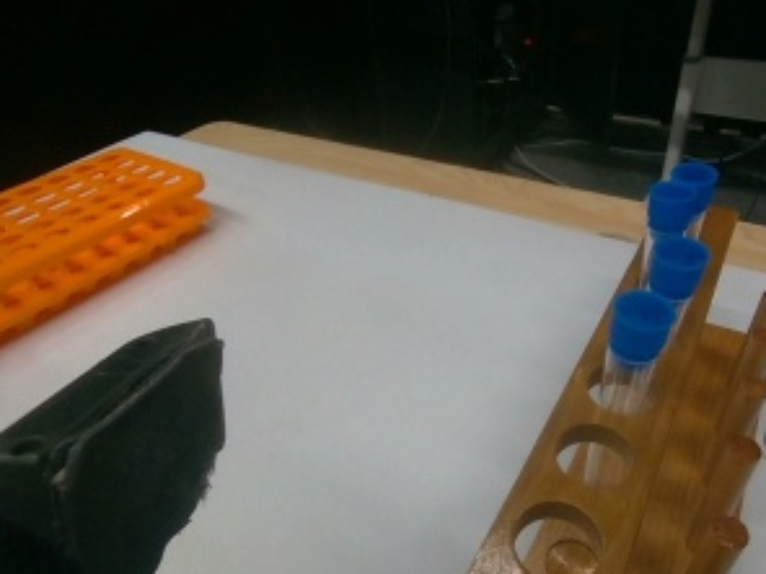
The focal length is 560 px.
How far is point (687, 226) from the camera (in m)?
0.206
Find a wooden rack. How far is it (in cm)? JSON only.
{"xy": [614, 549], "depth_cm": 14.1}
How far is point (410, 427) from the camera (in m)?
0.285
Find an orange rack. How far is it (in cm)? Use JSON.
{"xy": [1, 262], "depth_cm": 35.3}
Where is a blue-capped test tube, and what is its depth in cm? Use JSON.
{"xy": [681, 254], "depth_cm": 17.3}
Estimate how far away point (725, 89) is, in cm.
149.7
